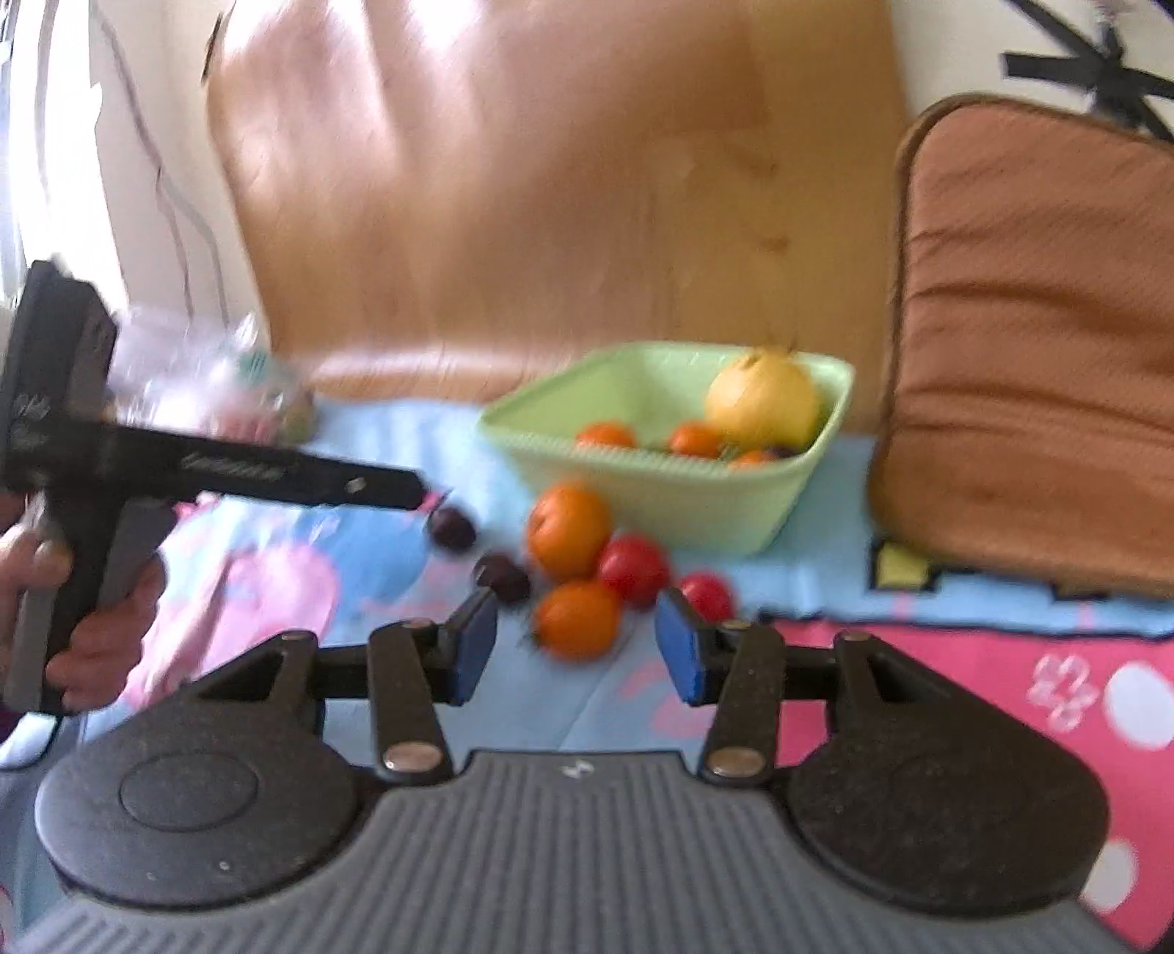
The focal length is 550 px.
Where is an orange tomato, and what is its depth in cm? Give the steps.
Location: (695, 439)
Edge pixels: (671, 436), (722, 442)
Apparent size = √((722 - 671)² + (442 - 436)²) = 51 px
Physical size ≈ 2.8 cm
Distance = focal length · physical size / apparent size = 550 · 2.8 / 51 = 30.2 cm
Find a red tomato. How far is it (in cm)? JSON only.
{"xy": [633, 564], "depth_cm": 20.5}
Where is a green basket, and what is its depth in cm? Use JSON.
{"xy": [703, 505], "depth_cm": 21.2}
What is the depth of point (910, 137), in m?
0.23
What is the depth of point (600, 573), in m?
0.21
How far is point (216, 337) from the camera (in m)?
0.45
